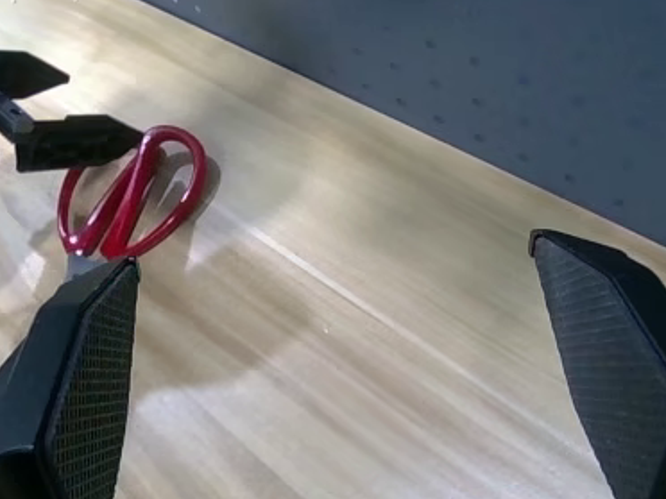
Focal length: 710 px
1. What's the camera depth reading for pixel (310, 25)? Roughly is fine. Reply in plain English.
The range from the camera to pixel (310, 25) is 14 inches.
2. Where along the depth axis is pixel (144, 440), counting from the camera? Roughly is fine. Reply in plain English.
From where the picture was taken, pixel (144, 440) is about 12 inches away.
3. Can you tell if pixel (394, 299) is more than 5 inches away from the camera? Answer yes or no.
Yes
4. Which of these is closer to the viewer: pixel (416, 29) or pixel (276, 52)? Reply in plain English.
In the depth comparison of pixel (416, 29) and pixel (276, 52), the closer one is pixel (416, 29).
